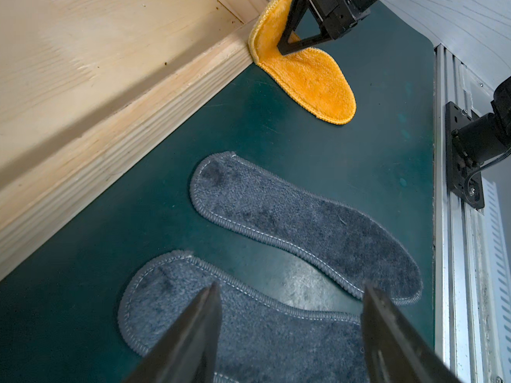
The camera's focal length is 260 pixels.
Along the line the hand is pointing, how far ahead of the fingertips does the bent orange insole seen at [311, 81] lie? 280 millimeters along the approach axis.
Up or down in the image to point at the bent orange insole? Move the hand up.
quick check: the bent orange insole left or right of the tool tip Easy: right.
